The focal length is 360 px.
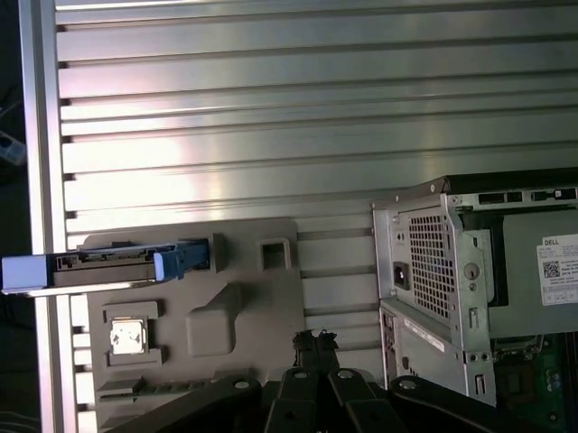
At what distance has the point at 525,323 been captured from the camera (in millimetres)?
219

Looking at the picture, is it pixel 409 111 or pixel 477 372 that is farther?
pixel 409 111

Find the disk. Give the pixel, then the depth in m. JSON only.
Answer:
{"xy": [89, 267], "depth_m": 0.216}

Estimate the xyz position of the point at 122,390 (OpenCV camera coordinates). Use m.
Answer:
(-0.157, 0.160, 0.334)

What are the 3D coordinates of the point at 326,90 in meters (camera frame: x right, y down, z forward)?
(0.040, -0.139, 0.380)

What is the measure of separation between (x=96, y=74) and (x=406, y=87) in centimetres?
33.0

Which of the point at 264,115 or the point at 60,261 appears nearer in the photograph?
the point at 60,261

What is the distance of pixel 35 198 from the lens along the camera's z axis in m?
0.366

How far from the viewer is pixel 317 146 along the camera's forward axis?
378 mm

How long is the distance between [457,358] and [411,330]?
0.074 m

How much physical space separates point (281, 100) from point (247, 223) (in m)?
0.135

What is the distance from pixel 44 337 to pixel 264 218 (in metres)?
0.256

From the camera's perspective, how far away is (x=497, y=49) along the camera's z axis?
0.387 metres

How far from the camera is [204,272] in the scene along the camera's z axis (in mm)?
363

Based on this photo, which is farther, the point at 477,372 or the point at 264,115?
the point at 264,115

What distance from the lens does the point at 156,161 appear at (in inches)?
14.65

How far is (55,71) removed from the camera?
37.0 centimetres

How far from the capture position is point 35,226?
36.6 cm

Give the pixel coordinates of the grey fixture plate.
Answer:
(243, 307)
